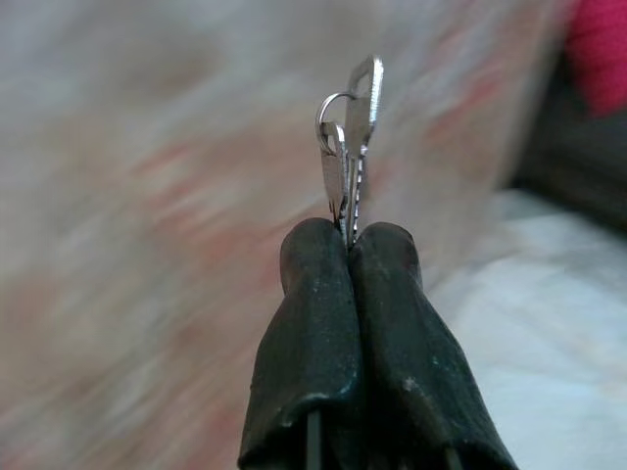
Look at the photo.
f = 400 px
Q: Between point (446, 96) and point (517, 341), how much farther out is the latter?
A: About 51.0cm
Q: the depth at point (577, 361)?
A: About 88.9cm
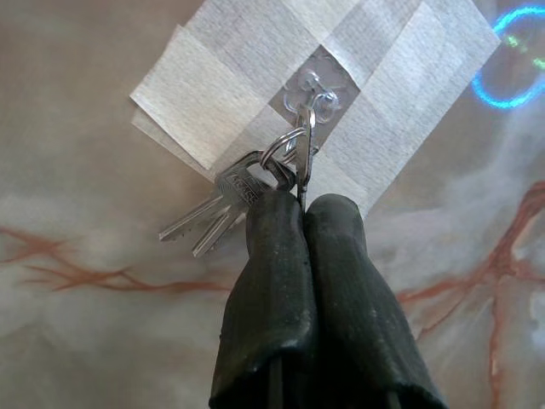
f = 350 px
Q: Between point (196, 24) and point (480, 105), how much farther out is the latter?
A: About 2.9cm
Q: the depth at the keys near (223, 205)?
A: About 12.7cm
